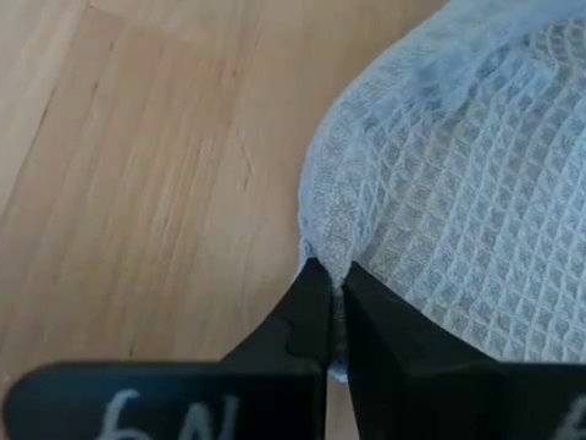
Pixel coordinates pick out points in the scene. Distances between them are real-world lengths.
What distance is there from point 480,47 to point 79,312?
0.138m

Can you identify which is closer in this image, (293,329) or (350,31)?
(293,329)

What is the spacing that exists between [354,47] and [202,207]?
0.069 m

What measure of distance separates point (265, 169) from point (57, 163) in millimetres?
50

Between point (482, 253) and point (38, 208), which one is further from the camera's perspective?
point (482, 253)

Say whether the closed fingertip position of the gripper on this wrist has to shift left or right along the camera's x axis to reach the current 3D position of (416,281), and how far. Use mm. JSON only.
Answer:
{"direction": "right", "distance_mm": 24}

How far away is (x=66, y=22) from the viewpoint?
0.101m

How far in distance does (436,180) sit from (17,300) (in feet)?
0.367

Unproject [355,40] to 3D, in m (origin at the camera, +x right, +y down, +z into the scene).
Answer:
(0.020, -0.056, 0.124)

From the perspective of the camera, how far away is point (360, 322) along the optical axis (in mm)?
81

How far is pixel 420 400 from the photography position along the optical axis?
0.181 feet

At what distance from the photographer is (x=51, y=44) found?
99 mm

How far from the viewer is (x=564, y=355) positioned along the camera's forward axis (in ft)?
0.388

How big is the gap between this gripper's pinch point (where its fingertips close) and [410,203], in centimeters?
3.4

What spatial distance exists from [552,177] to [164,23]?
128 millimetres

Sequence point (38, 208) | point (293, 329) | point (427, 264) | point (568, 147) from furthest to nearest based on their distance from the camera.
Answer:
point (568, 147) > point (427, 264) > point (38, 208) > point (293, 329)

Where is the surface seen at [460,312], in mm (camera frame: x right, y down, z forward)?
(47, 26, 111)

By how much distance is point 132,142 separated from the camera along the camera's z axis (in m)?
0.100

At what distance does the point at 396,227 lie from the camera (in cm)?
11.2

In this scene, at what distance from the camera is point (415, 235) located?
112 mm

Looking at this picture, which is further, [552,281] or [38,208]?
[552,281]

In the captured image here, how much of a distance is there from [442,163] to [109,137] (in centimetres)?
9.4

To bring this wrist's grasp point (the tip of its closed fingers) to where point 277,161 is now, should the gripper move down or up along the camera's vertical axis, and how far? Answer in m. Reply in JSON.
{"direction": "up", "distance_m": 0.034}

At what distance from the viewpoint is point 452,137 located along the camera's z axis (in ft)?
0.404

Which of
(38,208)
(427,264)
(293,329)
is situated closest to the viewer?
(293,329)

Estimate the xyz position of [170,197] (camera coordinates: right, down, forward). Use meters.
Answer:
(-0.031, -0.006, 0.100)

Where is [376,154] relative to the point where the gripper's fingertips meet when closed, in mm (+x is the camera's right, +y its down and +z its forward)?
(14, -37, 5)
